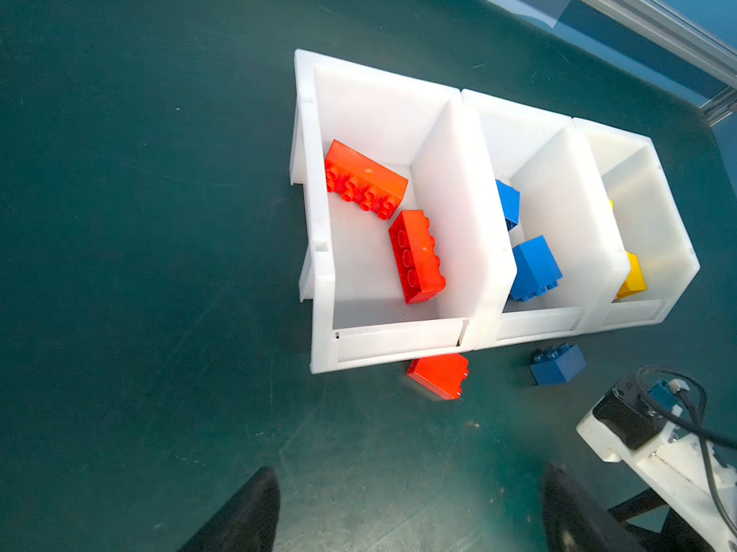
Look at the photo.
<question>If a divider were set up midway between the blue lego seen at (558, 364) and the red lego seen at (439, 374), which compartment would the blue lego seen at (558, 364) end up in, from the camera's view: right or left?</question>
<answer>Right</answer>
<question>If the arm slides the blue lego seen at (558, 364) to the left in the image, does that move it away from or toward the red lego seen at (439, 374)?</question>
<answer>Toward</answer>
